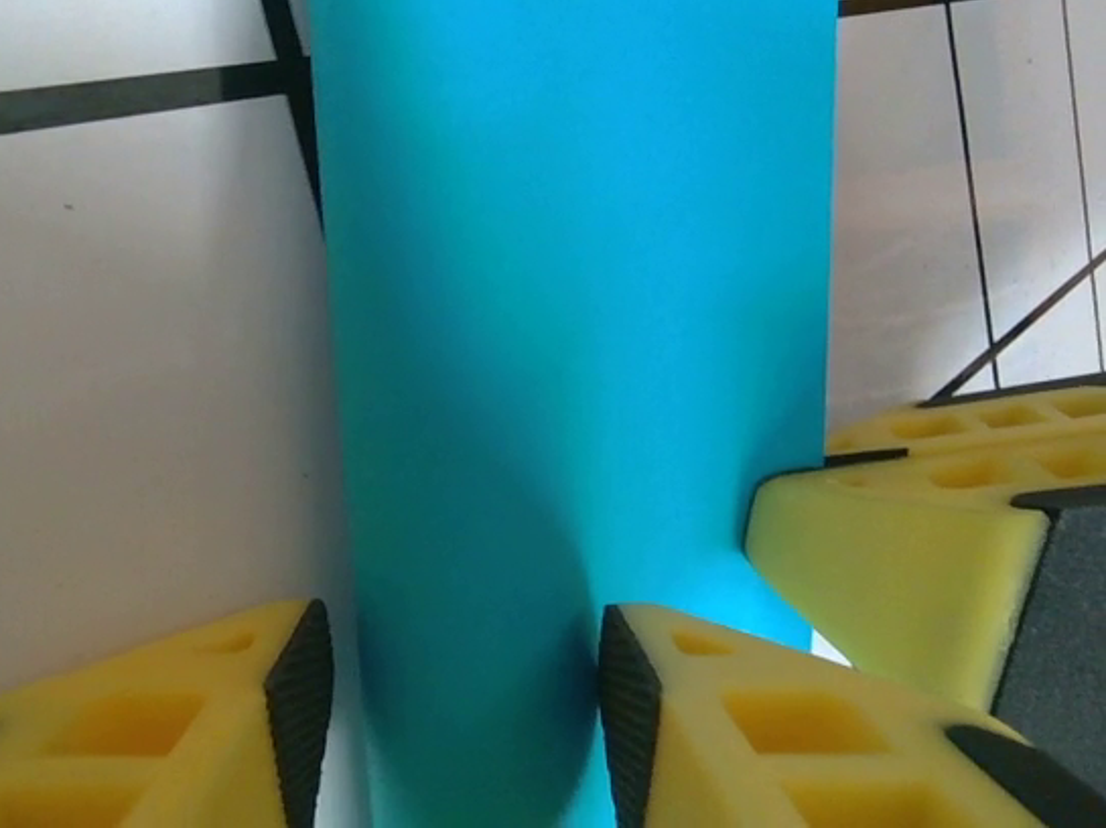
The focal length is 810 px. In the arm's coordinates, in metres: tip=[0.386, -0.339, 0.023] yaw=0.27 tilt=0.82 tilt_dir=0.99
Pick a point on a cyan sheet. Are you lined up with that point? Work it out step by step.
Cyan sheet: pixel (575, 143)
Spot straight below the gripper: (464, 638)
Offset right in the picture ≈ 0.011 m
Offset up in the picture ≈ 0.058 m
Picture right, in the arm's axes = (cos(yaw), sin(yaw)) = (cos(0.27), sin(0.27)) = (0.964, 0.267)
Picture up, in the arm's axes = (-sin(yaw), cos(yaw)) = (-0.267, 0.964)
Move = offset right * picture right + offset up * picture up = 0.011 * (0.964, 0.267) + 0.058 * (-0.267, 0.964) = (-0.005, 0.059) m
New position = tip + move = (0.386, -0.339) + (-0.005, 0.059) = (0.381, -0.280) m
Length of the move = sqrt((-0.005)^2 + 0.059^2) = 0.059 m
Lined up (within 0.02 m)? 0.059 >= 0.02, so no
